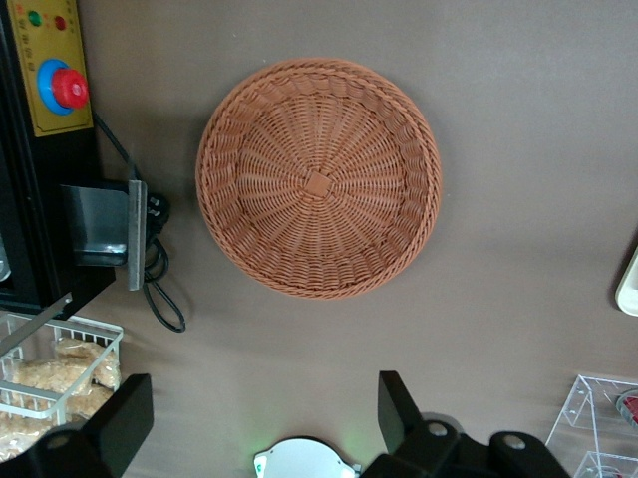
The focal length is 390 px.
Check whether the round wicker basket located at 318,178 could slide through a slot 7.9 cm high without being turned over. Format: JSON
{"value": true}

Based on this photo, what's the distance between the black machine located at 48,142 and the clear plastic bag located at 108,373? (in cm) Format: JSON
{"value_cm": 37.8}

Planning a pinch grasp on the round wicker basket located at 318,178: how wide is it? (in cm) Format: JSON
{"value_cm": 28.7}

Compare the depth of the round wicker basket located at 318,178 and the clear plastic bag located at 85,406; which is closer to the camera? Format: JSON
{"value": "round wicker basket"}

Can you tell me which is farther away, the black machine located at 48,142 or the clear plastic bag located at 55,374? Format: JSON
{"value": "clear plastic bag"}

